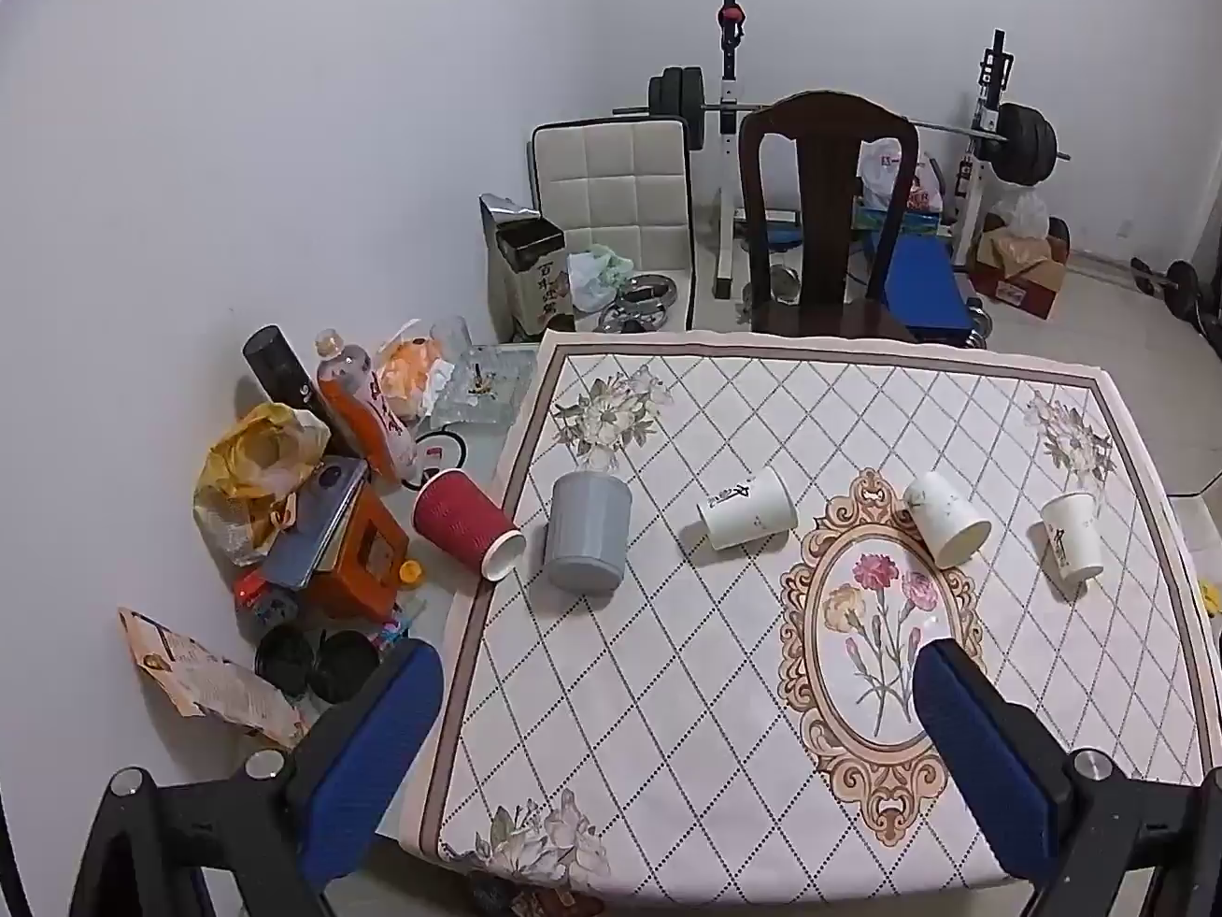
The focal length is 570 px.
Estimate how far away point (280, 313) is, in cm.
57.0
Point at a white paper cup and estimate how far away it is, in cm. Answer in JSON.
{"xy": [952, 530], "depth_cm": 52.3}
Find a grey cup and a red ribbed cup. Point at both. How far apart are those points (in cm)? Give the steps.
Grey cup: pixel (589, 504), depth ≈ 55.5 cm
Red ribbed cup: pixel (454, 512), depth ≈ 56.2 cm
Offset in the image plane ≈ 14.4 cm
Depth offset = 56.2 − 55.5 = 0.7 cm
Total distance = √(offset in the image plane² + depth offset²) = √(14.4² + 0.7²) = 14.4 cm
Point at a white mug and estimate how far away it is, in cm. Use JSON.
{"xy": [1072, 512], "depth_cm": 52.4}
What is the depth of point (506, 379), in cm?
77.1
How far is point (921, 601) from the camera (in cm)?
54.5
